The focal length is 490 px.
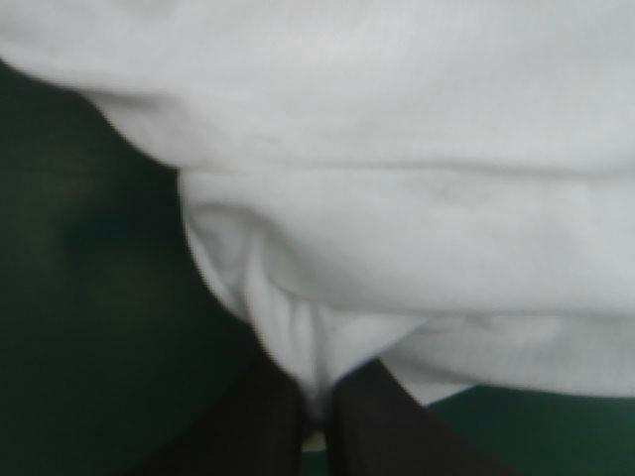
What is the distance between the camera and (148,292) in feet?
0.356

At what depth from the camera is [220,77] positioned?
8.7cm

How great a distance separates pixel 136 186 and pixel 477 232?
0.067 metres

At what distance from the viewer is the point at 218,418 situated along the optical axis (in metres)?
0.072

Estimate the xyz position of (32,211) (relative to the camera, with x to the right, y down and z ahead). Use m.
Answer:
(-0.057, 0.000, 0.100)

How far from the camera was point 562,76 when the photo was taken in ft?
0.305

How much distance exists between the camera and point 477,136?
8.8 centimetres

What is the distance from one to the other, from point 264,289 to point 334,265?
1.4cm

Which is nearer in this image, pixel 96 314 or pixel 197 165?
pixel 197 165

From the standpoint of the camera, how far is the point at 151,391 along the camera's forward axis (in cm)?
11.9

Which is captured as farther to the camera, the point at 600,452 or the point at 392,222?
the point at 600,452

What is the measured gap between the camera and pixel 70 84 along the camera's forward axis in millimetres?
82

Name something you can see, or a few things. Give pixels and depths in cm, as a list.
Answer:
- T-shirt (397, 149): 8.6 cm

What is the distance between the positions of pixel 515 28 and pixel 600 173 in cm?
3.2

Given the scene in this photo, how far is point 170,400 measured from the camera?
0.120 m

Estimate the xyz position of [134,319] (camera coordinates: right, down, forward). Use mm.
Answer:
(-40, 24, 111)

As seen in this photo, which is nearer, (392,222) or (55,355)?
(392,222)

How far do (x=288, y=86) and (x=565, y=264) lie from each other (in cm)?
5.9
